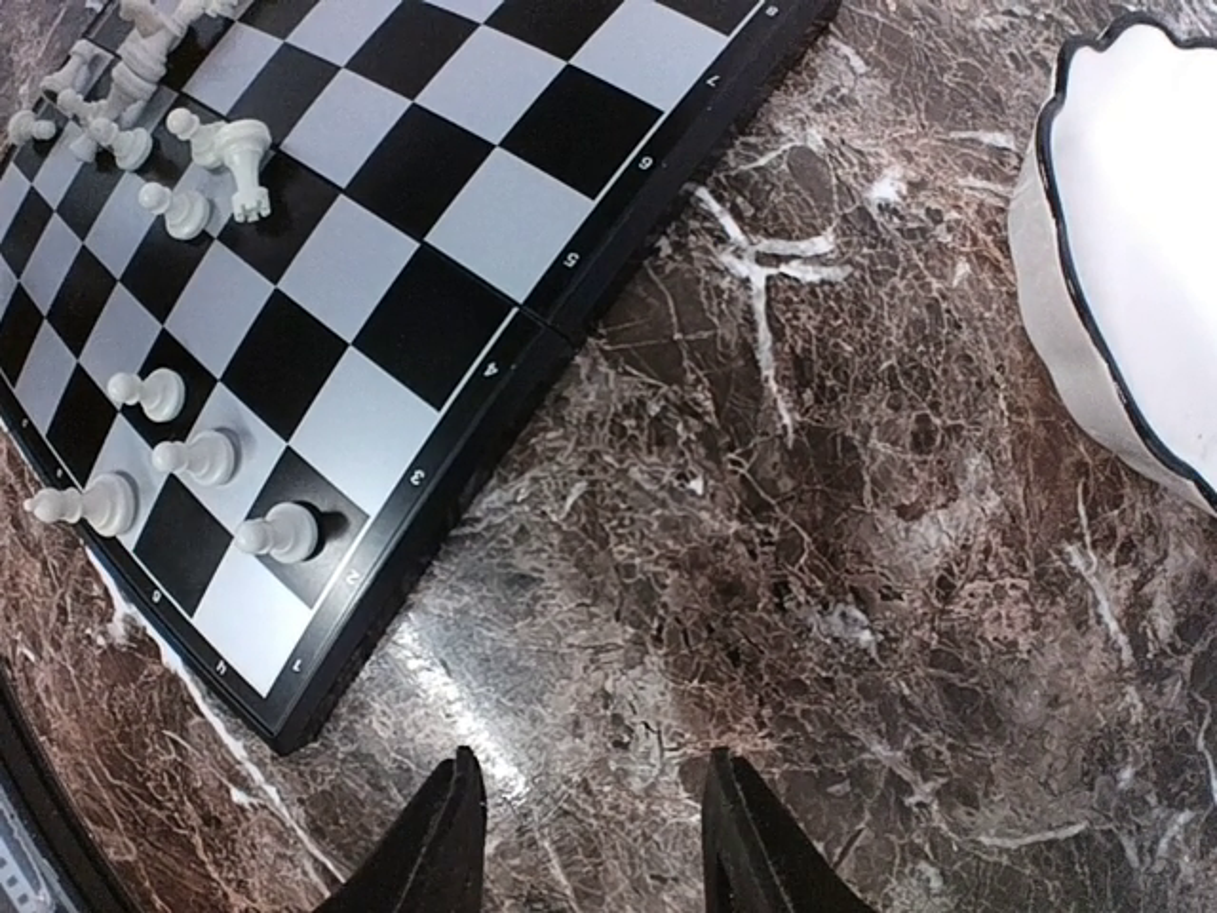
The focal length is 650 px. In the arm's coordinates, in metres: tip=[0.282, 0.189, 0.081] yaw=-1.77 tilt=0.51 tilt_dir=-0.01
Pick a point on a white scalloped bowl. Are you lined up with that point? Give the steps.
White scalloped bowl: pixel (1113, 210)
Going straight down, the gripper lands at: (623, 672)
Offset right in the image: about 0.132 m
Offset up in the image: about 0.118 m
Image right, in the arm's axes = (cos(yaw), sin(yaw)) = (cos(-1.77), sin(-1.77)) = (-0.198, -0.980)
Image up, in the arm's axes = (-sin(yaw), cos(yaw)) = (0.980, -0.198)
Move = offset right * image right + offset up * image up = 0.132 * (-0.198, -0.980) + 0.118 * (0.980, -0.198) = (0.090, -0.153) m
Goal = tip + move = (0.282, 0.189) + (0.090, -0.153) = (0.372, 0.036) m
Length of the move = sqrt(0.090^2 + (-0.153)^2) = 0.178 m
Lined up (within 0.02 m)? 0.178 >= 0.02, so no
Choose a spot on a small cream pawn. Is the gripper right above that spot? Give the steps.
Small cream pawn: pixel (183, 208)
Going straight down, the gripper lands at: (623, 672)
Offset right in the image: about -0.128 m
Offset up in the image: about 0.130 m
Image right, in the arm's axes = (cos(yaw), sin(yaw)) = (cos(-1.77), sin(-1.77)) = (-0.198, -0.980)
Image up, in the arm's axes = (-sin(yaw), cos(yaw)) = (0.980, -0.198)
Move = offset right * image right + offset up * image up = -0.128 * (-0.198, -0.980) + 0.130 * (0.980, -0.198) = (0.153, 0.100) m
Goal = tip + move = (0.282, 0.189) + (0.153, 0.100) = (0.435, 0.289) m
Length of the move = sqrt(0.153^2 + 0.100^2) = 0.183 m
Lined up (within 0.02 m)? 0.183 >= 0.02, so no
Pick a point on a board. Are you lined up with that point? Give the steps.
Board: pixel (476, 162)
Going straight down, the gripper lands at: (623, 672)
Offset right in the image: about -0.036 m
Offset up in the image: about 0.133 m
Image right, in the arm's axes = (cos(yaw), sin(yaw)) = (cos(-1.77), sin(-1.77)) = (-0.198, -0.980)
Image up, in the arm's axes = (-sin(yaw), cos(yaw)) = (0.980, -0.198)
Move = offset right * image right + offset up * image up = -0.036 * (-0.198, -0.980) + 0.133 * (0.980, -0.198) = (0.137, 0.009) m
Goal = tip + move = (0.282, 0.189) + (0.137, 0.009) = (0.419, 0.198) m
Length of the move = sqrt(0.137^2 + 0.009^2) = 0.137 m
Lined up (within 0.02 m)? 0.137 >= 0.02, so no
